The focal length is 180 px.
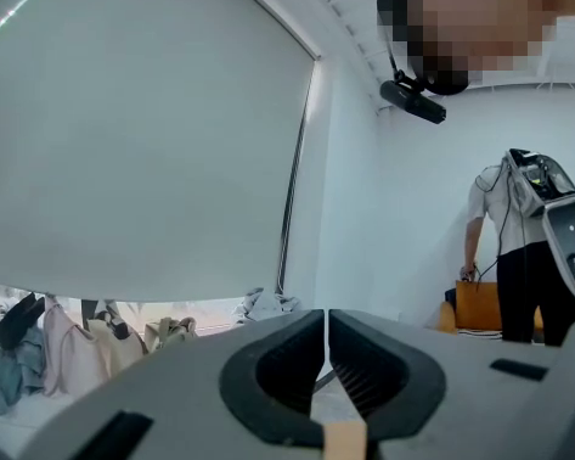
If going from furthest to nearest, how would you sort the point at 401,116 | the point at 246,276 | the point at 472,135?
the point at 401,116 → the point at 472,135 → the point at 246,276

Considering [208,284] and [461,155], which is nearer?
[208,284]

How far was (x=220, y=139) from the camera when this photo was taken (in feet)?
2.680

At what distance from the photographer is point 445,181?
1305mm

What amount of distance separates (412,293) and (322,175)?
1.362 metres

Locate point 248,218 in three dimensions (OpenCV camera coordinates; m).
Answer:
(-0.202, -0.058, 0.953)

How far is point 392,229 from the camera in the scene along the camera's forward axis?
1.620 m

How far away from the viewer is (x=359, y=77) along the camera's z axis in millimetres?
1454

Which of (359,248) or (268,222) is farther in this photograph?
(359,248)

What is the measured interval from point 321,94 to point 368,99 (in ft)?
3.016

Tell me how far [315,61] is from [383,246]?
189.9 centimetres

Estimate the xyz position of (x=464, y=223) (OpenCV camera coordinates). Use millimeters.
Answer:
(1543, -35, 1158)

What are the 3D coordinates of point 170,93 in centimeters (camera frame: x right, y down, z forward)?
(-52.7, -56.6, 62.3)

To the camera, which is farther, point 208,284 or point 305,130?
point 305,130

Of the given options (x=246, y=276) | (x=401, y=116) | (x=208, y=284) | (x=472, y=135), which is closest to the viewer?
(x=208, y=284)

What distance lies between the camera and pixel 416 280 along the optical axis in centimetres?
139.8

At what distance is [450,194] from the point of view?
4.160 feet

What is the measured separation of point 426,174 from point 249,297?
186.3 centimetres

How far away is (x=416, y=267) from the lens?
1.418 metres

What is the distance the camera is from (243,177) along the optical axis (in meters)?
0.919

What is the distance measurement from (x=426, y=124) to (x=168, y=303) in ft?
8.434

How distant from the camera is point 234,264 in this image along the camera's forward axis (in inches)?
35.40

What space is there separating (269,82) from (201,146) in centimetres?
66.2
